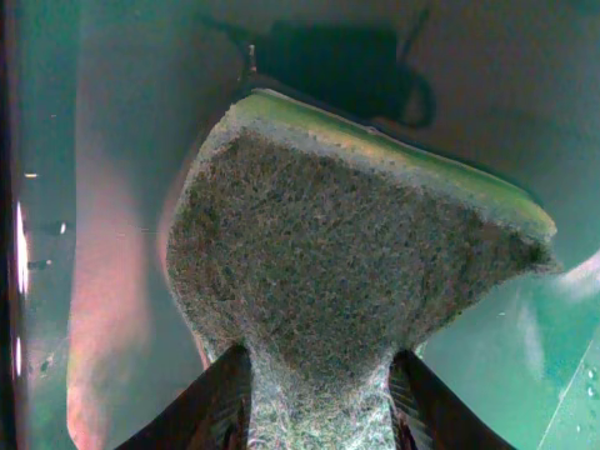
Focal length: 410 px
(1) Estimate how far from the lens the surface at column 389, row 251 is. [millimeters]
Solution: 75 mm
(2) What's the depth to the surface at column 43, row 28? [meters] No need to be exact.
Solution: 0.08 m
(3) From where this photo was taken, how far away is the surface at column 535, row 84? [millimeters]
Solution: 84 mm
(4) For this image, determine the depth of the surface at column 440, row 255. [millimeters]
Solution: 75 mm
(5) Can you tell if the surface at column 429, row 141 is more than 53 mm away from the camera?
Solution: yes
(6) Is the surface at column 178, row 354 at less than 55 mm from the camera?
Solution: no
